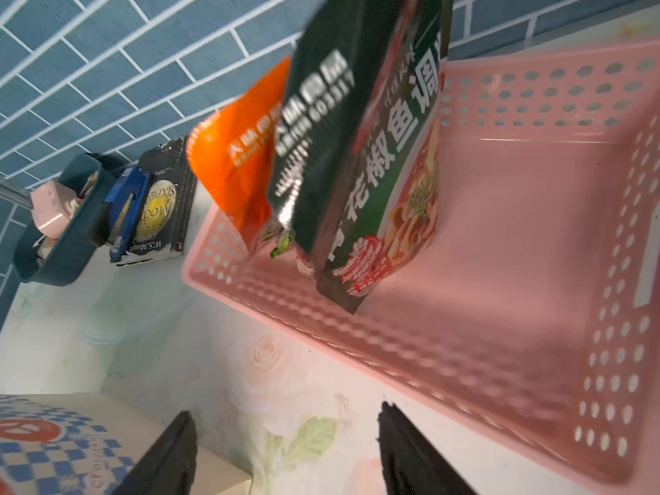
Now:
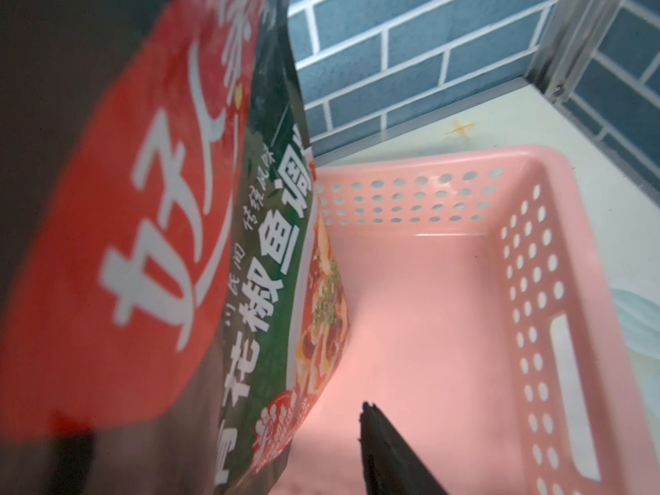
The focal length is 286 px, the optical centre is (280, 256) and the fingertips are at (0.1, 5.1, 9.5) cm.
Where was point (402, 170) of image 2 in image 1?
[538, 62]
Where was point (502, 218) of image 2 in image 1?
[641, 121]
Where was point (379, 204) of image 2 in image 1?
[504, 102]
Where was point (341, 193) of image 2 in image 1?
[468, 89]
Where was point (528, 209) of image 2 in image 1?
out of view
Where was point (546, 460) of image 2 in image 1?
[608, 314]
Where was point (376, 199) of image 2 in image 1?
[502, 96]
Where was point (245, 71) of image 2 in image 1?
out of view
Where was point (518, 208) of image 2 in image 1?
out of view
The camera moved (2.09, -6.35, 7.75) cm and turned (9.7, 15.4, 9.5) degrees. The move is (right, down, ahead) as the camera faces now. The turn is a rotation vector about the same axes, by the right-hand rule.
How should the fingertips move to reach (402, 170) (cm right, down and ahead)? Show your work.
Match in image 1: (538, 62)
Lens distortion: small, but non-square pixels can throw off triangulation
Estimated depth ≈ 19.9 cm
Right of the camera ≈ 8.5 cm
Down from the camera ≈ -5.6 cm
Offset = (right, down, depth) − fingertips = (8.5, -5.6, 19.9) − (0.1, 5.1, 9.5) = (8.4, -10.7, 10.4) cm
Is that point where the fingertips would close? no
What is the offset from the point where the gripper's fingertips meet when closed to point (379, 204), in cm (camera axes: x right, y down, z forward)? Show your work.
Match in image 1: (504, 102)
Lens distortion: small, but non-square pixels can throw off triangulation
Estimated depth ≈ 23.1 cm
Right of the camera ≈ 8.0 cm
Down from the camera ≈ -4.0 cm
Offset = (right, down, depth) − fingertips = (8.0, -4.0, 23.1) − (0.1, 5.1, 9.5) = (7.9, -9.1, 13.6) cm
Is that point where the fingertips would close? no
